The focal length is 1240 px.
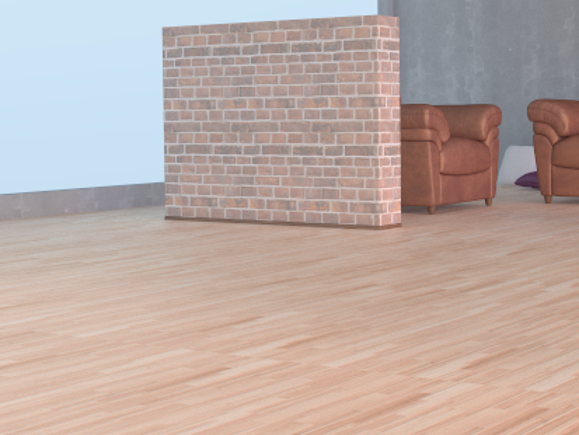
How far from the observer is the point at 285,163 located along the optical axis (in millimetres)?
6455

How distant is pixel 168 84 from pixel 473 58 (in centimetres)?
366

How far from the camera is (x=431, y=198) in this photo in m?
6.96

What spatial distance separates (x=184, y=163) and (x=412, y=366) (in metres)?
4.18

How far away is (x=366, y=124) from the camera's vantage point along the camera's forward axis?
241 inches

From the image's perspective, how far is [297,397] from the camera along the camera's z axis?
2554 mm

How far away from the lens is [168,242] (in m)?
5.74

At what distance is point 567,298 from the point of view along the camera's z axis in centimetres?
378

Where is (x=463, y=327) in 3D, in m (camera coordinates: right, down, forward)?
(0.46, 0.29, 3.31)

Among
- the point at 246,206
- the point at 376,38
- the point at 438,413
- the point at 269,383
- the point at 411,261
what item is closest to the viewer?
the point at 438,413

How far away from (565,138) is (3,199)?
3338mm

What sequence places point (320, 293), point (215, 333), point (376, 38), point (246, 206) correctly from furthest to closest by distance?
point (246, 206) → point (376, 38) → point (320, 293) → point (215, 333)

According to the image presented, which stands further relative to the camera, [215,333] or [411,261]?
[411,261]

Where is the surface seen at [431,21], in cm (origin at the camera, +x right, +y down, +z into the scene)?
(115, -160, 1004)

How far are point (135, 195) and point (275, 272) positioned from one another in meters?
3.53

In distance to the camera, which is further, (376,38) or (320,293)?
(376,38)

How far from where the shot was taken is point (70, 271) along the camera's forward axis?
4.73 meters

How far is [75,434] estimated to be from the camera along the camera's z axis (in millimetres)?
2324

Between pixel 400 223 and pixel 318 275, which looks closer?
pixel 318 275

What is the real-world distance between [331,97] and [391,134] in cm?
36

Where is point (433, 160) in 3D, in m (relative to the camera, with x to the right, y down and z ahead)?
(0.81, -0.32, 6.93)

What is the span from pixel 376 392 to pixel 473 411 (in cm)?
26

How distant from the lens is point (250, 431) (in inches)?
90.5
